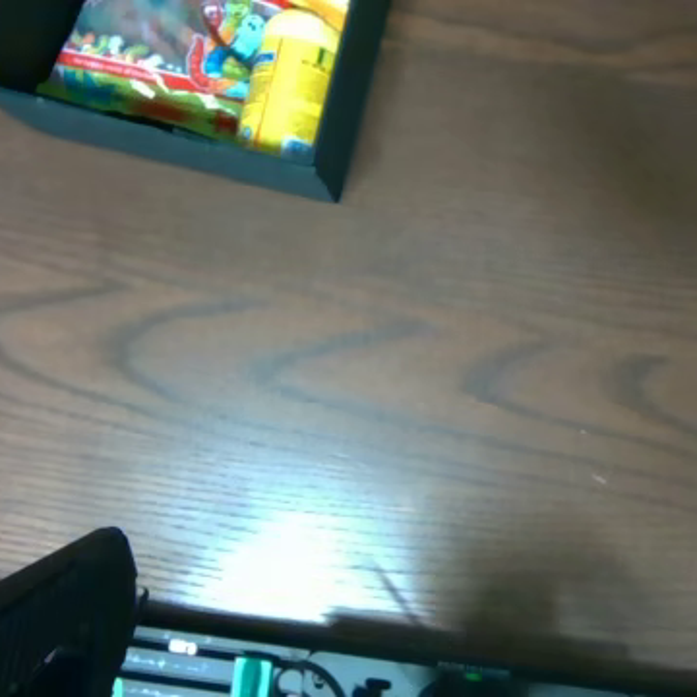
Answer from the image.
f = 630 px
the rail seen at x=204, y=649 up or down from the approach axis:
Down.
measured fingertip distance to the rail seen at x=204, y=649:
35.9 cm.
